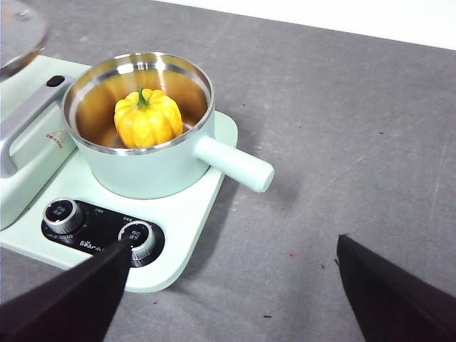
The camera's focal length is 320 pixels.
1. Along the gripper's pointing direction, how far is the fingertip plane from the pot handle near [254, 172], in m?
0.182 m along the approach axis.
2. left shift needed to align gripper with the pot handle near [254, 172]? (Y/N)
N
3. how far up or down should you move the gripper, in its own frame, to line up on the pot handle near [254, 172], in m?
Move the gripper 0.042 m down.
